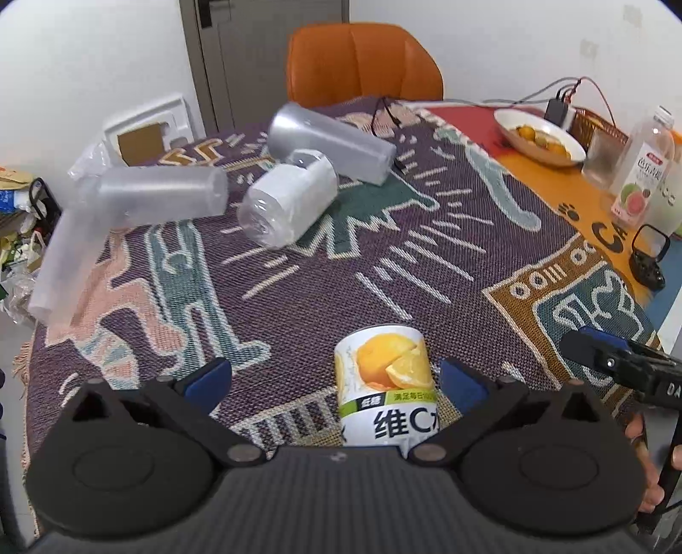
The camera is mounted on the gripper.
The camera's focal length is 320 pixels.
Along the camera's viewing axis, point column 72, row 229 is 25.5 cm out.
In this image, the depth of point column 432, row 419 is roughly 15.4 cm.
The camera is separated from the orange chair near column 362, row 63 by 69.9 cm.
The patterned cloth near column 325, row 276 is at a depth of 28.0 cm.
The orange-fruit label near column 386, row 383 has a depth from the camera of 16.0 cm.
